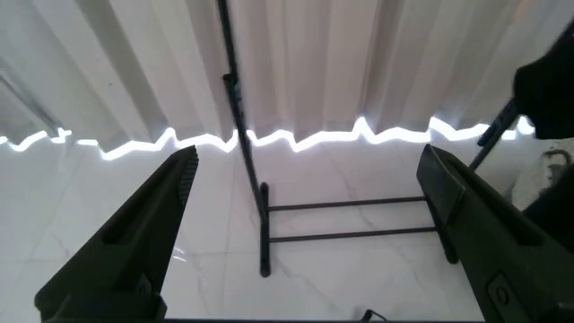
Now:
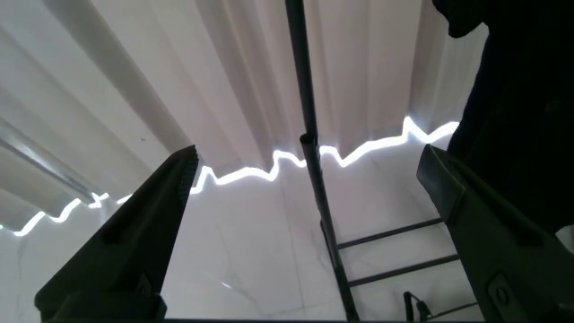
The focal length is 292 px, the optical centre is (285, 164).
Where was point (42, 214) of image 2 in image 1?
[4, 140]
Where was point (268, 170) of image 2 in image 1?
[225, 141]
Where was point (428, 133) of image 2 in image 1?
[375, 134]
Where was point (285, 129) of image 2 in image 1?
[245, 103]
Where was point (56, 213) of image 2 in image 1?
[18, 140]
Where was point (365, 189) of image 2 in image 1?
[308, 170]
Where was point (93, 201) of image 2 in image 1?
[57, 135]
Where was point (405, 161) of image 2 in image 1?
[349, 154]
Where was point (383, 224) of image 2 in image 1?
[315, 202]
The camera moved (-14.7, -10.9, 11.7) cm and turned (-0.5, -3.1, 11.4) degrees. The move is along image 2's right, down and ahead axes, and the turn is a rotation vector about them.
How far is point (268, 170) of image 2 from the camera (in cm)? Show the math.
In image 1: (225, 141)
Lens distortion: small
With the camera's turn undone = (225, 141) rotated by (0.5, 3.1, -11.4) degrees = (238, 149)
Parallax in x = 238 - 268 = -30 px
Pixels from centre = 238 - 285 = -47 px
Depth = (focal length * move right - pixels from centre * move ahead) / parallax = (292 * (-14.7) - (-47) * 11.7) / (-30) = (-4292.4 - (-549.9)) / (-30) = -3742.5 / (-30) = 124.8 cm
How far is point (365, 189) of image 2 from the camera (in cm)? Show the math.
In image 1: (308, 170)
Lens distortion: small
With the camera's turn undone = (308, 170) rotated by (0.5, 3.1, -11.4) degrees = (324, 161)
Parallax in x = 324 - 365 = -41 px
Pixels from centre = 324 - 285 = 39 px
Depth = (focal length * move right - pixels from centre * move ahead) / parallax = (292 * (-14.7) - 39 * 11.7) / (-41) = (-4292.4 - 456.3) / (-41) = -4748.7 / (-41) = 115.8 cm
